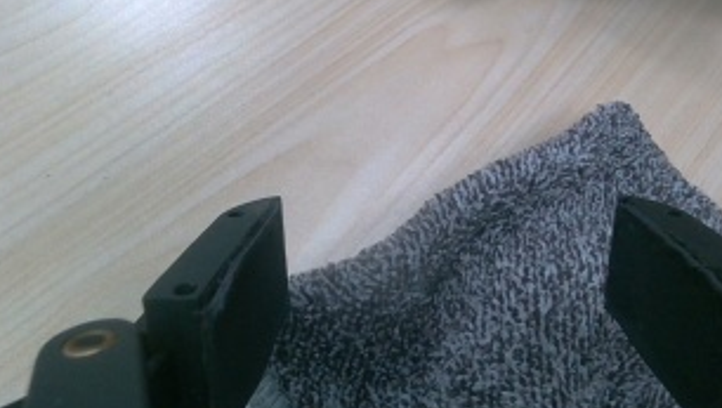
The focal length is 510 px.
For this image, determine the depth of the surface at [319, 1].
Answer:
I'd estimate 20.9 centimeters.
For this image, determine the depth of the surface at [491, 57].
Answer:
I'd estimate 19.6 centimeters.
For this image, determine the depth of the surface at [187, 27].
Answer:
I'd estimate 20.0 centimeters.
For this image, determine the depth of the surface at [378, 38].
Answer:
I'd estimate 20.0 centimeters.
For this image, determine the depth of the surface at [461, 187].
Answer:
I'd estimate 13.6 centimeters.
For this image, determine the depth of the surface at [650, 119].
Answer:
I'd estimate 18.3 centimeters.
